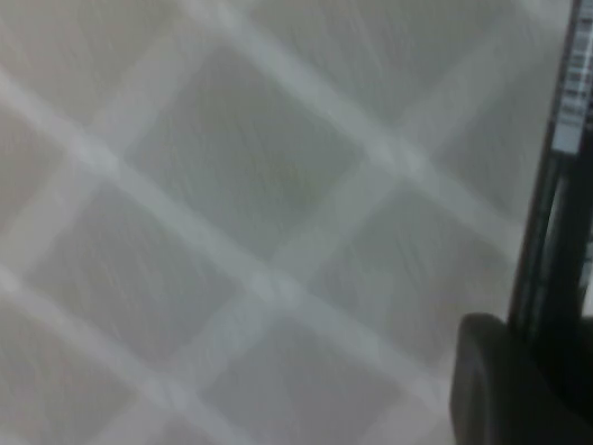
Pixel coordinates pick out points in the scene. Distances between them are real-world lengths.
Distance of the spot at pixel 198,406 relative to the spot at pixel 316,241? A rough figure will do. 5 centimeters
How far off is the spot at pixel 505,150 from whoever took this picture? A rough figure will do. 13 centimeters
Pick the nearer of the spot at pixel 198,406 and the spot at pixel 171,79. The spot at pixel 171,79
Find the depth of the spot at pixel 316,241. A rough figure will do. 14 centimeters
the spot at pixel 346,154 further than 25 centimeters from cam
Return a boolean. False
